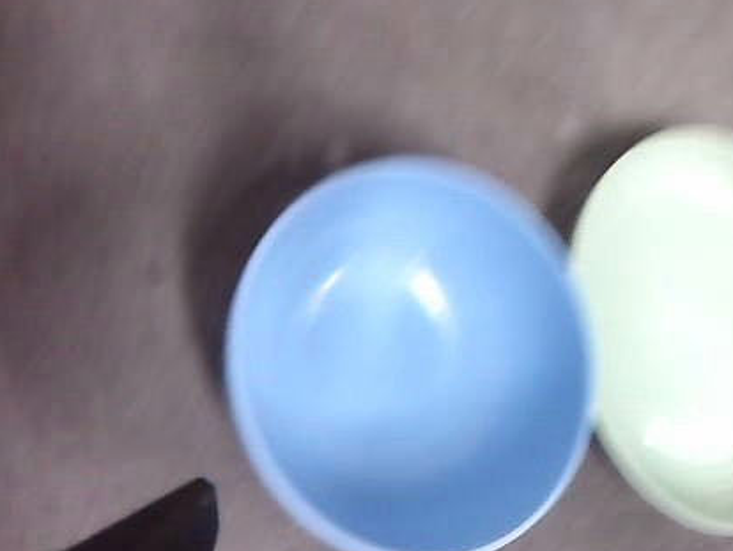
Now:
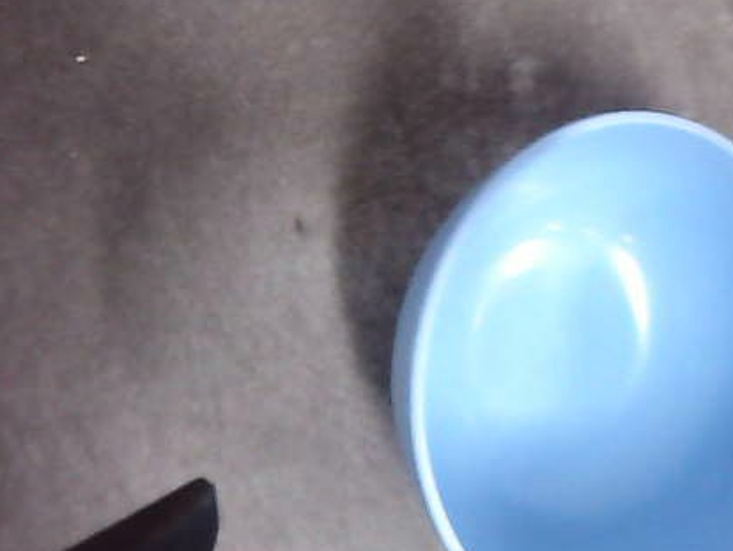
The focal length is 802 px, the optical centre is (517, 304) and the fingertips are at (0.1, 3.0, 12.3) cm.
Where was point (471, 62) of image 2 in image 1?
[293, 143]
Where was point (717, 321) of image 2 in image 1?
[502, 332]
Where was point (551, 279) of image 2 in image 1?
[362, 303]
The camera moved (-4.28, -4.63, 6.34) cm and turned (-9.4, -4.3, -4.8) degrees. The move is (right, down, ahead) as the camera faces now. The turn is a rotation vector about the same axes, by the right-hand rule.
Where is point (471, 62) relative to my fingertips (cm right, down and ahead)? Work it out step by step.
In image 1: (293, 143)
Lens distortion: small
With the camera's turn undone = (293, 143) rotated by (9.4, 4.3, 4.8) degrees = (368, -12)
Shift in x = 368 − 471 = -103 px
Pixels from centre = 368 − 517 = -149 px
Depth = (focal length × move right − pixels from centre × move ahead) ÷ shift = (802 × (-4.28) − (-149) × 6.34) ÷ (-103) = (-3432.56 − (-944.66)) ÷ (-103) = -2487.9 ÷ (-103) = 24.2 cm
Right of the camera = (x − centre x) × depth ÷ focal length = (471 − 517) × 24.2 ÷ 802 = -1.4 cm
Down from the camera = (y − centre y) × depth ÷ focal length = (62 − 304) × 24.2 ÷ 802 = -7.3 cm
Offset = (right, down, depth) − fingertips = (-1.4, -7.3, 24.2) − (0.1, 3.0, 12.3) = (-1.5, -10.3, 11.9) cm
Between the fingers? no
